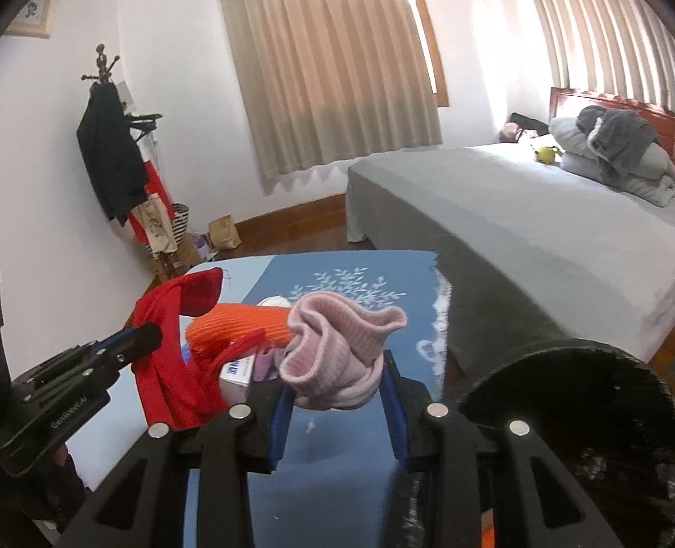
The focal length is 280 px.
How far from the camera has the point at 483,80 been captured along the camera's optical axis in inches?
77.81

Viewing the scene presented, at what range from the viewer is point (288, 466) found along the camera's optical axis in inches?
8.38

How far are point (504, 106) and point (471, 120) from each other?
1.719 feet

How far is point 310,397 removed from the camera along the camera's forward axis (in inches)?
3.72

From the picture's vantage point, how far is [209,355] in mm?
292

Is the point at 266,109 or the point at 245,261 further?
the point at 266,109

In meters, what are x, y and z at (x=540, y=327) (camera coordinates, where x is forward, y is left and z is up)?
(0.402, -0.369, -0.092)

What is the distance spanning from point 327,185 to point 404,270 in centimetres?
194.3

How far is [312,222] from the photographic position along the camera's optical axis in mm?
2323

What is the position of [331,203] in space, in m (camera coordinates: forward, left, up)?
(2.303, 0.052, 0.592)

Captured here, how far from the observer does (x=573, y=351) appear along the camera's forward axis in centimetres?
21.5

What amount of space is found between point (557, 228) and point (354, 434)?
0.685 metres

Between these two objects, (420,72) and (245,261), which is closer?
(245,261)

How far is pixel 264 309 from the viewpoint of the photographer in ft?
1.099

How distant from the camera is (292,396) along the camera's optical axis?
9.3 cm

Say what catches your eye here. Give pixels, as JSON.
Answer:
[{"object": "black trash bin", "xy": [578, 386]}, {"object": "black-lined bin", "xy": [610, 386]}]

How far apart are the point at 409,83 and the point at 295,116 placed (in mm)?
964

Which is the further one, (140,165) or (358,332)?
(140,165)
